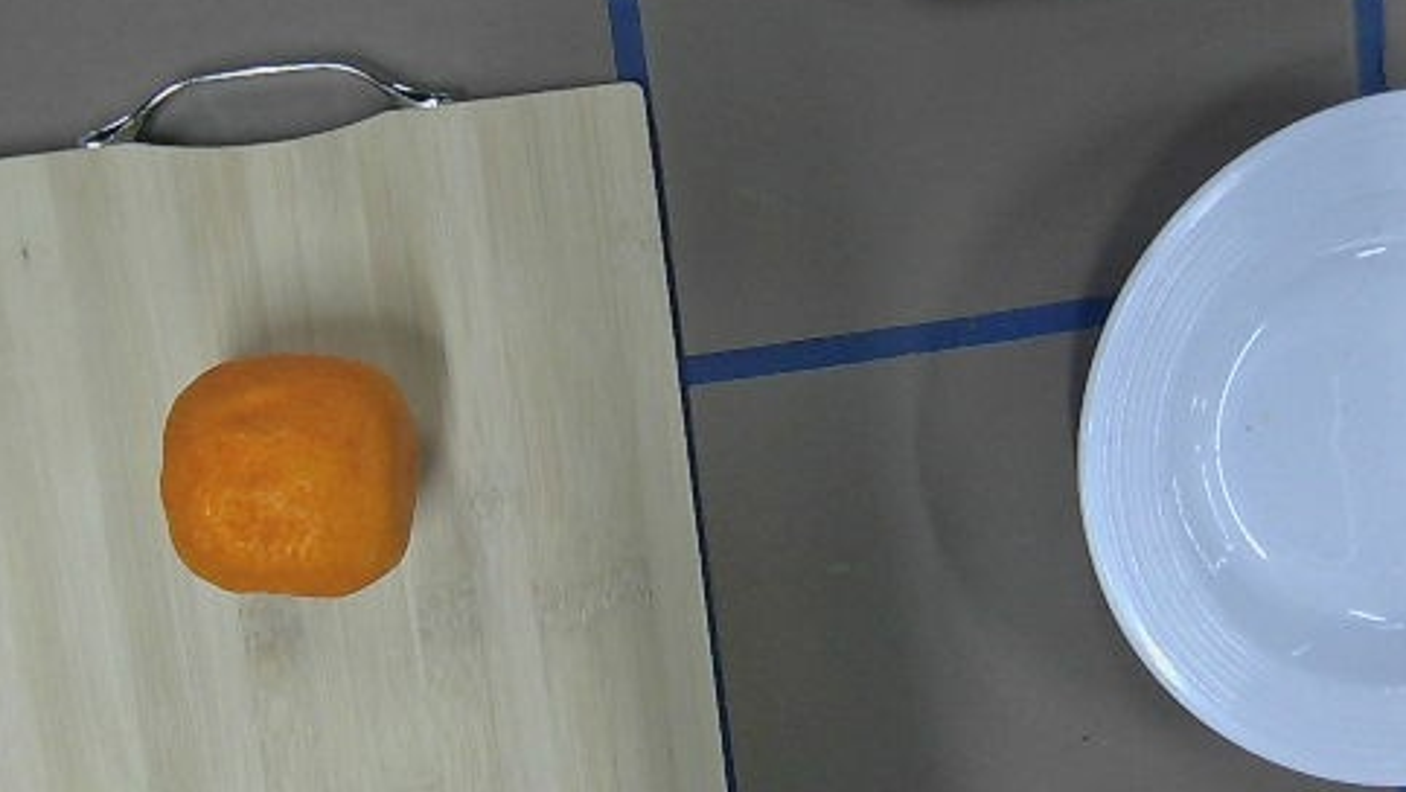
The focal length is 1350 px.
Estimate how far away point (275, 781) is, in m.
0.45
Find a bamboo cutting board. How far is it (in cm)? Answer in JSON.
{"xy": [481, 732], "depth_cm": 44.8}
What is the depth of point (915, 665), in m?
0.46
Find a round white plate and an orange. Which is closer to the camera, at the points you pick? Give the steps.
Round white plate: pixel (1302, 432), depth ≈ 45.1 cm
Orange: pixel (286, 449), depth ≈ 36.8 cm
Comparison: 36.8 < 45.1
Closer: orange
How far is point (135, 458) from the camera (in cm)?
43.3
